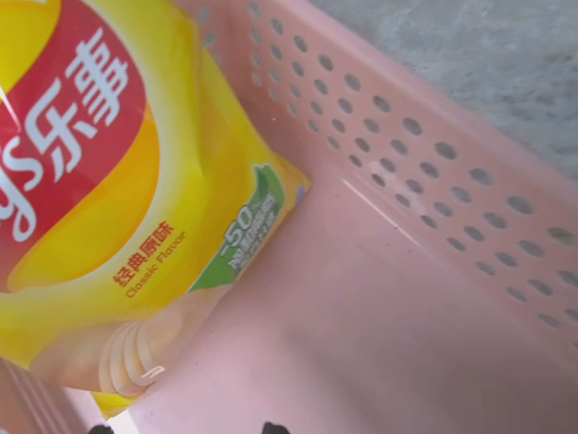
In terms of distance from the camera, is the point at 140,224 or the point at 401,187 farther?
the point at 401,187

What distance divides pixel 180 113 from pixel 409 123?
0.096 metres

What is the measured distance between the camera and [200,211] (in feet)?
0.424

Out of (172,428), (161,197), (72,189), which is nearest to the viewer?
(72,189)

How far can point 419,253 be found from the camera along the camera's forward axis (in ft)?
0.721

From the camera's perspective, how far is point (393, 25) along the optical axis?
0.266 meters

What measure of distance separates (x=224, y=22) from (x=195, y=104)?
0.291ft

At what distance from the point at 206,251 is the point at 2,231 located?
7.2 cm

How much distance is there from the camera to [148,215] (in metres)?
0.114

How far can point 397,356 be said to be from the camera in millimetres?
204

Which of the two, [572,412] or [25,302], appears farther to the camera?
[572,412]

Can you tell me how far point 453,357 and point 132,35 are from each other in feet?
0.645

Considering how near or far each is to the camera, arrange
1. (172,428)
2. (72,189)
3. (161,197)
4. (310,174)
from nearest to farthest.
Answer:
1. (72,189)
2. (161,197)
3. (172,428)
4. (310,174)

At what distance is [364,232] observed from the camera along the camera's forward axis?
0.223m

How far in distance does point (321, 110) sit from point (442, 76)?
0.308 ft

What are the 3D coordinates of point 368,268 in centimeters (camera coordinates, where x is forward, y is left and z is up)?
(21.7, -4.0, -2.6)

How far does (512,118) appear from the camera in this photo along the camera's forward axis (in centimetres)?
24.6

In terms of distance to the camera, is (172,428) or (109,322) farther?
(172,428)

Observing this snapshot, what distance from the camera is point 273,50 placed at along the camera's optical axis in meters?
0.191

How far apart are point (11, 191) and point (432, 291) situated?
199 millimetres

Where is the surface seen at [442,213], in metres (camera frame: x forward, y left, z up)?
(0.196, -0.067, 0.001)

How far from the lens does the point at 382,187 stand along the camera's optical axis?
213 mm

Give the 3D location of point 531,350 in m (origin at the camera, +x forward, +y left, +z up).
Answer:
(0.207, -0.108, -0.059)
